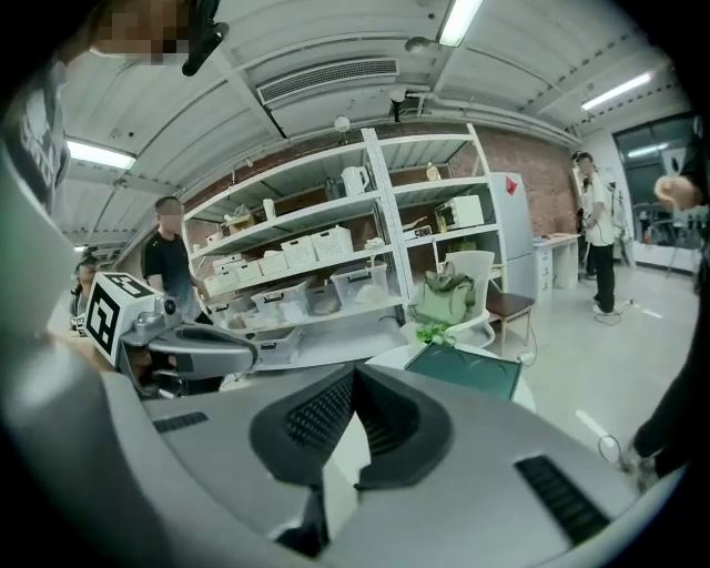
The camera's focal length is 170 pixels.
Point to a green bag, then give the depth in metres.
<445, 297>, 1.04 m
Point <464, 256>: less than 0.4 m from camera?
nope
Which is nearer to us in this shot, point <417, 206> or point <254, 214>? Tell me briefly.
Point <254, 214>.
